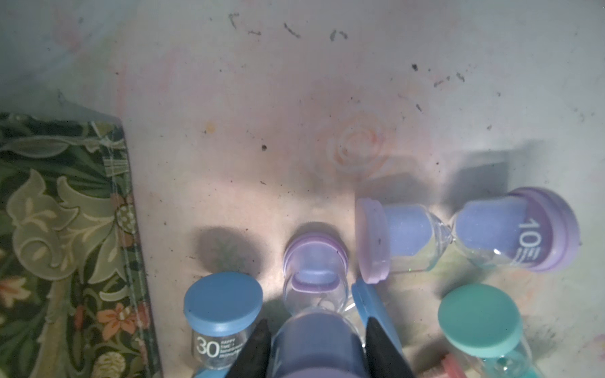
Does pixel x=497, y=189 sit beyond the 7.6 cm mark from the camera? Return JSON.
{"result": true}

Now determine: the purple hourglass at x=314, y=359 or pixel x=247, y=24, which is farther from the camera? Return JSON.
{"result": "pixel x=247, y=24"}

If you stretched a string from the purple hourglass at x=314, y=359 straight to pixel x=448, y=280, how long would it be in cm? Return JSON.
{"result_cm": 13.5}

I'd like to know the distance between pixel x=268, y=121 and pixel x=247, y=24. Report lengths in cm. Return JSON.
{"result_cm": 4.7}

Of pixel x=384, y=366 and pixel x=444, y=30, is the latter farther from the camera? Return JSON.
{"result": true}

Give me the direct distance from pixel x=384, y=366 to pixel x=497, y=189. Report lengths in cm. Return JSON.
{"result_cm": 13.3}

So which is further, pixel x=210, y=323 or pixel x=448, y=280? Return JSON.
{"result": "pixel x=448, y=280"}

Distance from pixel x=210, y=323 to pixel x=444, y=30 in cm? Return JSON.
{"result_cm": 19.4}

